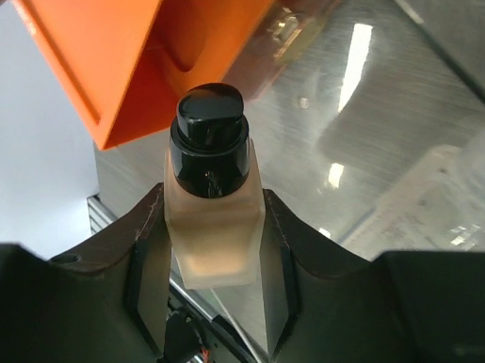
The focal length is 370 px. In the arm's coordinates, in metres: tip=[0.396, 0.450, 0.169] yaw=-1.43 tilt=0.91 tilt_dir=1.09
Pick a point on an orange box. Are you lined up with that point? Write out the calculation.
Orange box: at (141, 13)
Going straight down, the gripper lands at: (380, 120)
Gap right in the image ≈ -0.040 m
Gap up in the image ≈ 0.067 m
Image right, in the arm's axes = (cos(yaw), sin(yaw)) = (cos(-1.43), sin(-1.43)) = (0.140, -0.990)
Image up, in the arm's axes = (-sin(yaw), cos(yaw)) = (0.990, 0.140)
Move = gap right × image right + gap up × image up = -0.040 × (0.140, -0.990) + 0.067 × (0.990, 0.140) = (0.061, 0.049) m
Goal = tip + move = (0.396, 0.450) + (0.061, 0.049) = (0.457, 0.499) m
Distance to move = √(0.061² + 0.049²) = 0.078 m
Lined up (within 0.02 m)? 0.078 ≥ 0.02, so no
